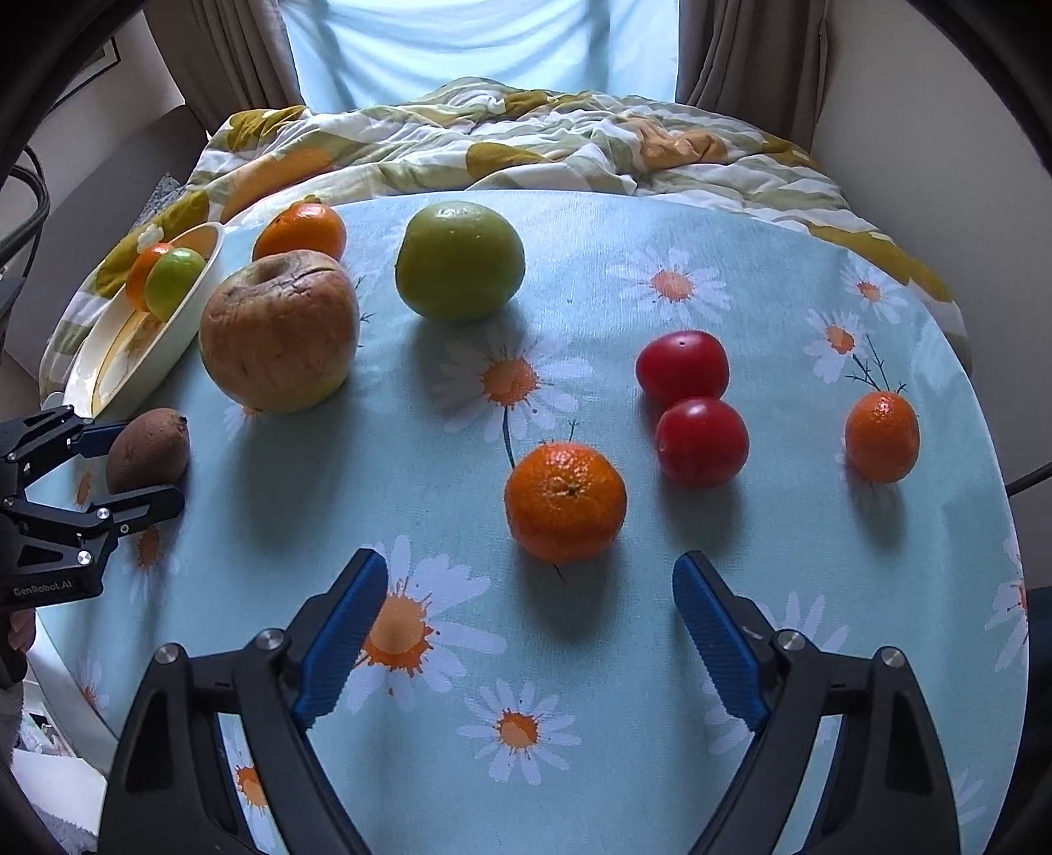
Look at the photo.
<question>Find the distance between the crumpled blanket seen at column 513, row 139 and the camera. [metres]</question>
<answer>~0.664 m</answer>
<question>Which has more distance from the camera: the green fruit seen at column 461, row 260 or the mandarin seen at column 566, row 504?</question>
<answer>The green fruit</answer>
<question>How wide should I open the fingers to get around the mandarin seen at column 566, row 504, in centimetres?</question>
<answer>~3.4 cm</answer>
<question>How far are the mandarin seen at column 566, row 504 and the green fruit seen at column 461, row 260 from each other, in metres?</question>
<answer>~0.099 m</answer>
